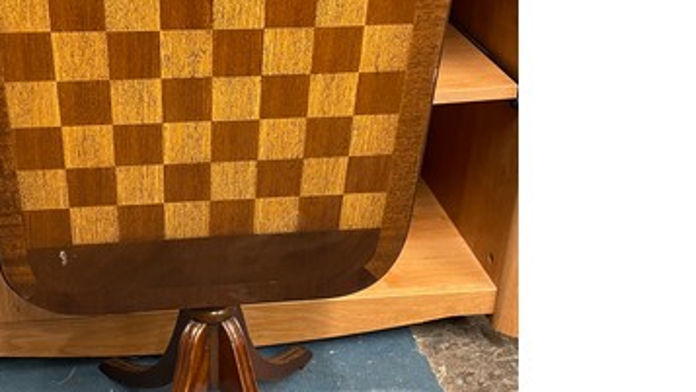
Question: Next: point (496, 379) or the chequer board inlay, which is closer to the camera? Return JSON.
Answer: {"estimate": "chequer board inlay"}

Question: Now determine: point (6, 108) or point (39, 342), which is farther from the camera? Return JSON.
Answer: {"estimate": "point (39, 342)"}

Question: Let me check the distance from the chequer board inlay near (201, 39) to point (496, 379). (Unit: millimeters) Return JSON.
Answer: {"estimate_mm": 813}

